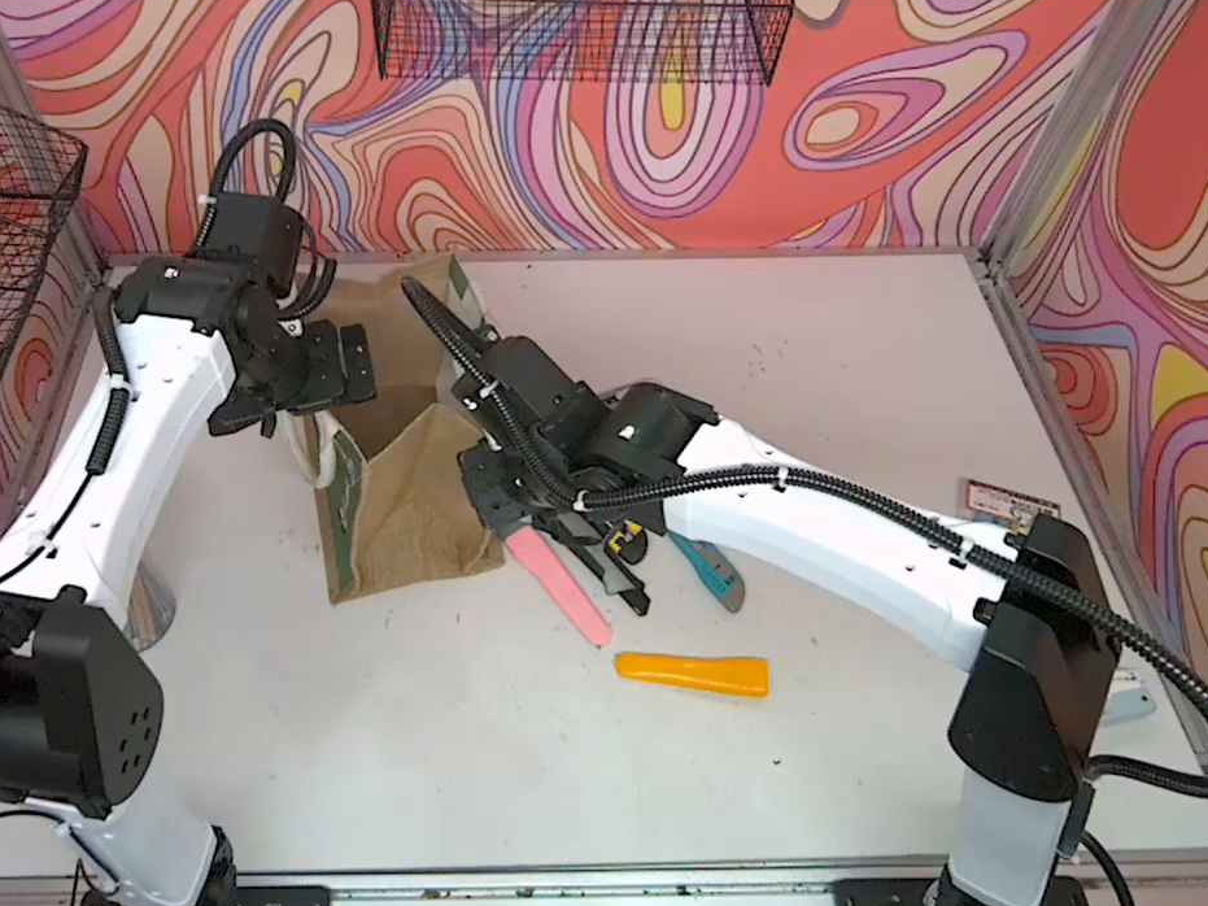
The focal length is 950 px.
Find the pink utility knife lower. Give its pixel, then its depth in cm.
(535, 550), 95.9 cm
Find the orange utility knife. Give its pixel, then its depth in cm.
(709, 675), 87.4 cm
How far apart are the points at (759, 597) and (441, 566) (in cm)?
31.2
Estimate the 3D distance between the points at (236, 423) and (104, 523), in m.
0.274
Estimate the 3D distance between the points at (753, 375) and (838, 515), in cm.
61.2
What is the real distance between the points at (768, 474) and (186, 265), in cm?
37.0
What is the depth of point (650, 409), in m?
0.602
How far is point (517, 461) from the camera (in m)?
0.627
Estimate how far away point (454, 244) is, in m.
1.255
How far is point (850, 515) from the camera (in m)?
0.512
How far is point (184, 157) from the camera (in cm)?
114.5
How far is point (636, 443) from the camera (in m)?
0.567
